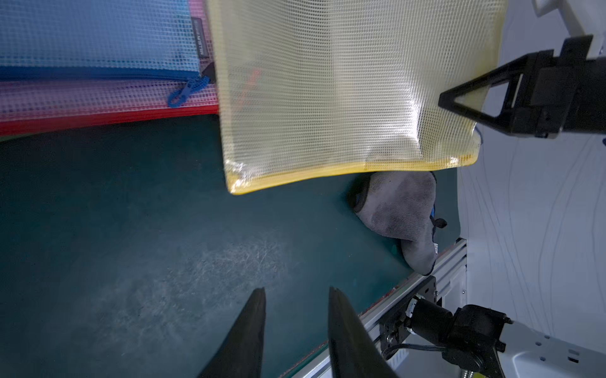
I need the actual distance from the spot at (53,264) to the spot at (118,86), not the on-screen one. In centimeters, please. 12.7 cm
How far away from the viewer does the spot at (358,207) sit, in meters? 0.309 m
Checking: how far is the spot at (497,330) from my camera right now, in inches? 12.9 in
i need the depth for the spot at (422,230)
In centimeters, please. 33.5 cm
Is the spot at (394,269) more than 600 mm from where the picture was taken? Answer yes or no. no
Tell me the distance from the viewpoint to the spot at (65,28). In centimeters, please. 14.1 cm
